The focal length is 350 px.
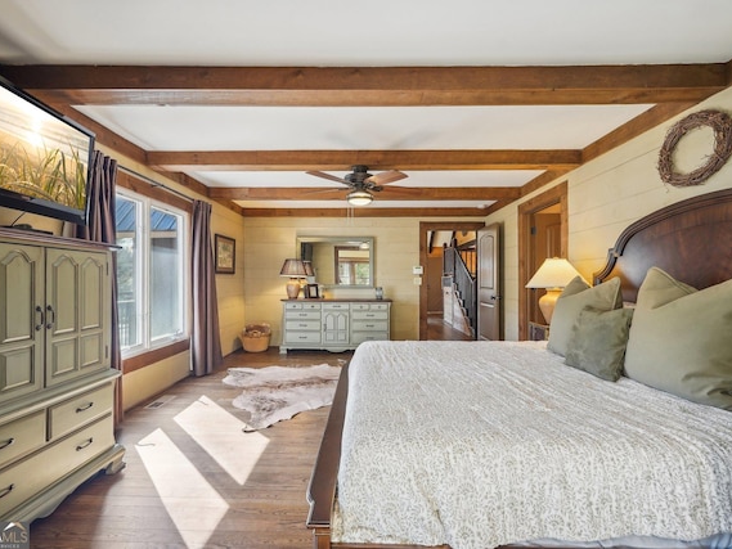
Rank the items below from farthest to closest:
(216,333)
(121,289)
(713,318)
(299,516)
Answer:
(216,333), (121,289), (299,516), (713,318)

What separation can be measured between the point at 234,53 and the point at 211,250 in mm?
3049

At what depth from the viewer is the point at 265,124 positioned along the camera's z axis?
272cm

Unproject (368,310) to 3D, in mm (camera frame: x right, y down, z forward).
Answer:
(34, 568, 5440)

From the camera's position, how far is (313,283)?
5845mm

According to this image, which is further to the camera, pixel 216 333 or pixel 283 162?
pixel 216 333

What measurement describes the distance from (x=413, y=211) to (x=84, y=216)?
14.9ft

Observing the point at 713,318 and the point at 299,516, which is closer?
the point at 713,318

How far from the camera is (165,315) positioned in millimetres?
3881

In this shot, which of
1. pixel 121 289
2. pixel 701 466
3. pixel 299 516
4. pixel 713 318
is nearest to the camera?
pixel 701 466

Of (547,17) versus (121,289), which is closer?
(547,17)

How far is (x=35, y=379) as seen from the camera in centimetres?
162

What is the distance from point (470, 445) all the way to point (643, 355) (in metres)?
1.14

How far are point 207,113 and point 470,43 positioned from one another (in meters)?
1.87

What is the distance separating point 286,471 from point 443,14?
2.60 m

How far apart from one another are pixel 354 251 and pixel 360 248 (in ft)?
0.39

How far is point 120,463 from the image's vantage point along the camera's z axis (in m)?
2.09

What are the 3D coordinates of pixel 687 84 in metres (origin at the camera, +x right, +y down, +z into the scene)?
(1.82, -1.08, 1.99)

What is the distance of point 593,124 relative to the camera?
278cm

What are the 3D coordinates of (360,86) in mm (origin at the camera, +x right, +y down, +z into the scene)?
(-32, -1072, 1970)

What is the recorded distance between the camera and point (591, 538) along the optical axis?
1060 millimetres

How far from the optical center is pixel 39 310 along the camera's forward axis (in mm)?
1645

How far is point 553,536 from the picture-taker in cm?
106
